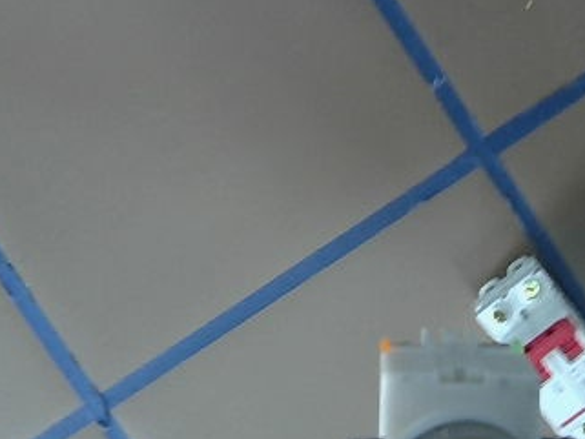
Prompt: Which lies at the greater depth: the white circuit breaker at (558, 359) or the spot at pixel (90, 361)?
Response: spot at pixel (90, 361)

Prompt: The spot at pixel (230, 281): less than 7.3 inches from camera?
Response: nope

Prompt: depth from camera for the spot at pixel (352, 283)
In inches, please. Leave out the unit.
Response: 17

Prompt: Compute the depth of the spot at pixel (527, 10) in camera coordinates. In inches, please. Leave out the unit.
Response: 16

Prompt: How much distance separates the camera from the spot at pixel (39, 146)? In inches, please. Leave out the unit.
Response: 18

